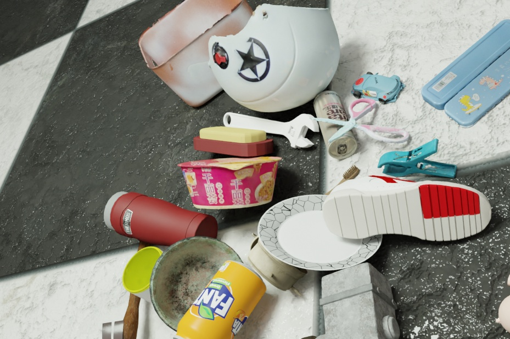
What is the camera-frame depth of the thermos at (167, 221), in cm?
93.8
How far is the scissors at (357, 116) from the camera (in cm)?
86.4
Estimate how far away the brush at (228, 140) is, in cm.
99.3
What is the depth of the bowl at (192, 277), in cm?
80.9
